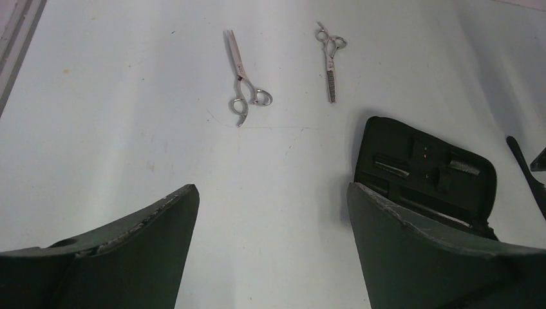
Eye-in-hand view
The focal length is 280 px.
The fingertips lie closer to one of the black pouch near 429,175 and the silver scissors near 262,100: the silver scissors.
